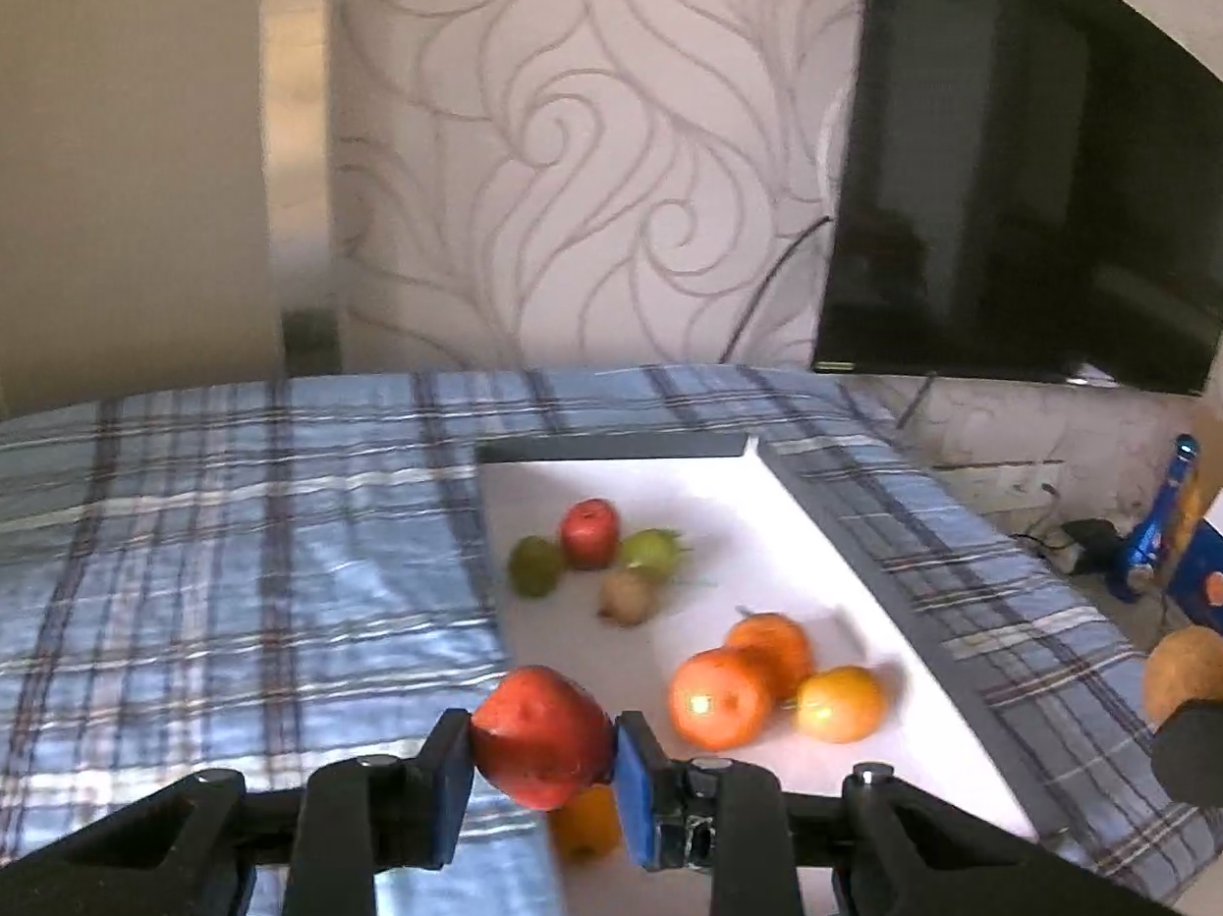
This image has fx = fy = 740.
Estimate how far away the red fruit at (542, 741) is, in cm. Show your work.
Actual size ≈ 2.8 cm
Edges: (490, 694), (594, 787)
Apparent size = √((594 − 490)² + (787 − 694)²) = 140 px
Depth = focal length × actual size ÷ apparent size = 740 × 2.8 ÷ 140 = 14.8 cm
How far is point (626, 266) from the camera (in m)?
0.673
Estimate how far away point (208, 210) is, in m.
0.503
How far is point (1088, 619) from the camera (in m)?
0.355
